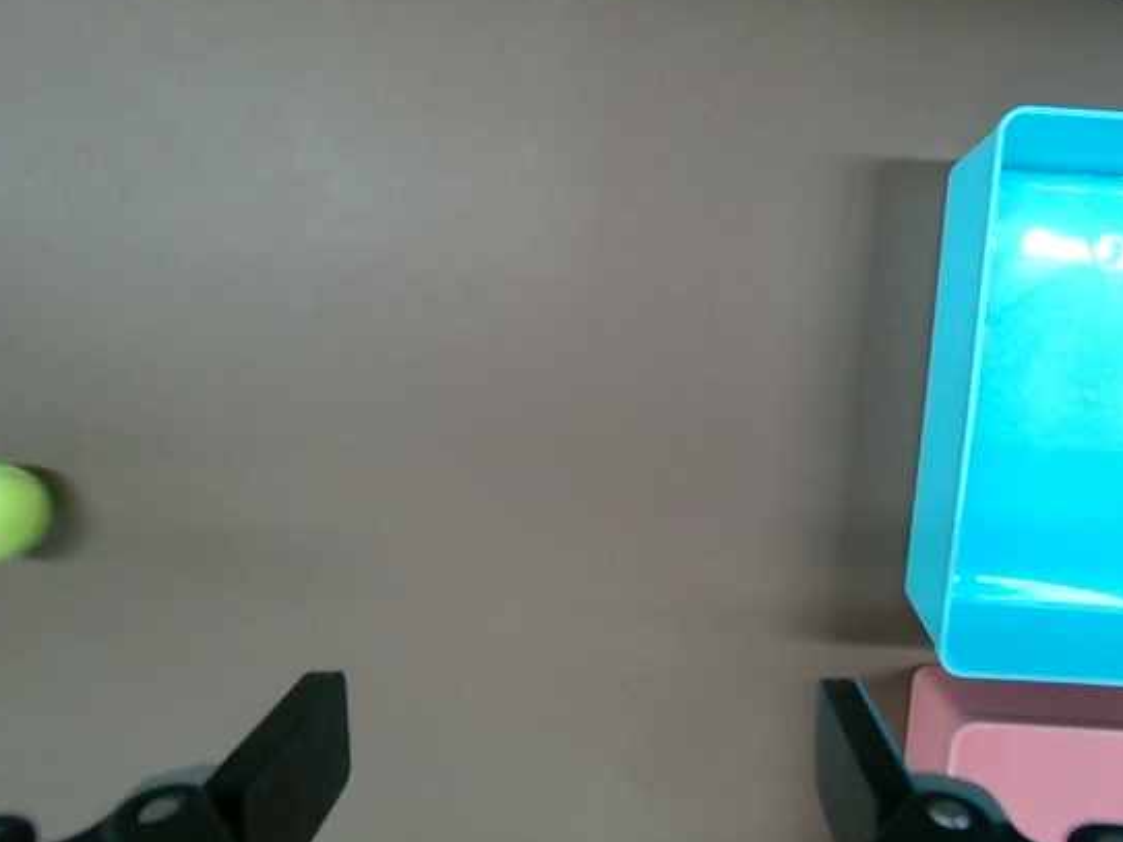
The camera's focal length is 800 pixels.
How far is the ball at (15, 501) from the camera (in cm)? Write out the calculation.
Physical span ≈ 6.1 cm
Opposite edges: (15, 466), (15, 557)
Apparent span = 557 - 466 = 91 px
Depth = focal length × physical span / apparent span = 800 × 6.1 / 91 = 53.6 cm
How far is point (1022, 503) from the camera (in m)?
0.549
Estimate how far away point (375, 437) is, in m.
0.552
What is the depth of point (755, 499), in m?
0.551
